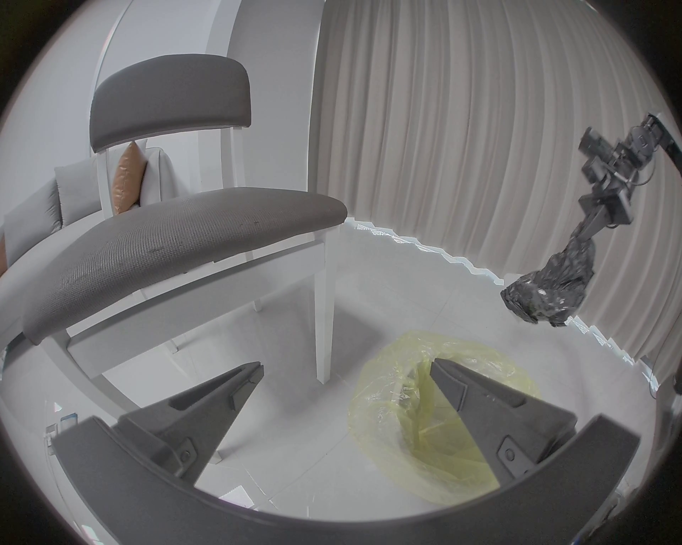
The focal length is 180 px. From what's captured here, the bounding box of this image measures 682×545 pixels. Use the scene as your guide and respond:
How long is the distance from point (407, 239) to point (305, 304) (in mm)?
1056

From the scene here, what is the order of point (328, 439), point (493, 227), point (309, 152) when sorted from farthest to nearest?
point (309, 152) > point (493, 227) > point (328, 439)

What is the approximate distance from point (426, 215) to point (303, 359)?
124.1 cm

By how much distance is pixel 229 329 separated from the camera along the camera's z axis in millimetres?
559

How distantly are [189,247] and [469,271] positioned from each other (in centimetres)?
136.4

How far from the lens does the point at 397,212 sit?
1.415 metres

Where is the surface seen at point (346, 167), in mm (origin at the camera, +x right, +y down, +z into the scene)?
(39, -971, 1550)

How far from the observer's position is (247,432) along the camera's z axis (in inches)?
12.05

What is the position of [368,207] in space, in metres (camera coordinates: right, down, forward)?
(0.238, -0.585, 1.580)

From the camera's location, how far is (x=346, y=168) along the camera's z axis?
5.091ft

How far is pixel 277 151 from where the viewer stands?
1554 millimetres

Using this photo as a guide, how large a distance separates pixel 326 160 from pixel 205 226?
1900 mm

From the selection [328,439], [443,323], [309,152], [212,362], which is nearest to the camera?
[328,439]

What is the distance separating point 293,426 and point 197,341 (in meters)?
0.417

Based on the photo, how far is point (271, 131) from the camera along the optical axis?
141.0cm

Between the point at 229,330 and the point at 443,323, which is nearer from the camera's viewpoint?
the point at 229,330

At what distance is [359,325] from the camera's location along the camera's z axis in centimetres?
63.7

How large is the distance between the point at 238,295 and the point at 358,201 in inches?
61.70

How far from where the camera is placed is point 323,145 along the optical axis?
5.361 feet

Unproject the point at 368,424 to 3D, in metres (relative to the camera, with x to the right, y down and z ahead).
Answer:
(0.031, 0.181, 0.181)

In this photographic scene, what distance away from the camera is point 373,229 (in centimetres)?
161.2

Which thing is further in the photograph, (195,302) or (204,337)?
(204,337)

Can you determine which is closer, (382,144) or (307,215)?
(307,215)
